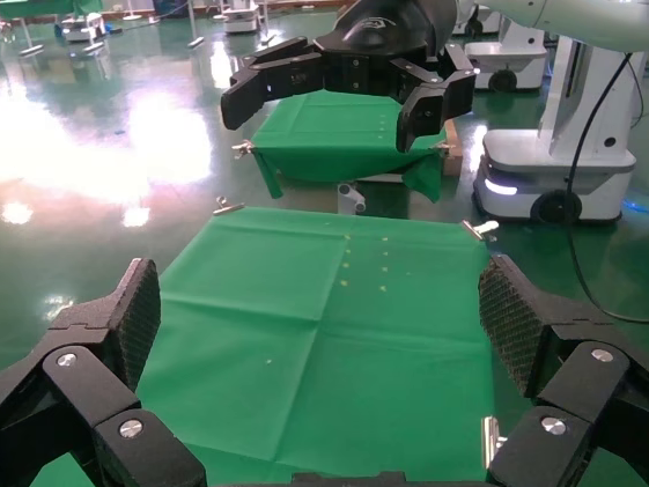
> Depth to the green tabletop at (316, 333), please. Round it. Reply in plain English.
Looks like 81 centimetres.
> Which has more distance from the camera: the point at (411, 465) or the point at (377, 388)? Reply in plain English.
The point at (377, 388) is the farther one.
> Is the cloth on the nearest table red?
No, it's green.
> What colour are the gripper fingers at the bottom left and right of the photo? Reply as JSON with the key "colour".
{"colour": "black"}
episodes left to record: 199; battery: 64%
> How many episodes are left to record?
199 episodes
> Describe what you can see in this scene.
A black gripper's two fingers reach in over a table covered with a creased green cloth that has a few small pale specks on it. Beyond it are another gripper on a robot arm, a second table with a green cloth, and white wheeled robot bases. The floor is shiny and green, with bright reflections on the left.
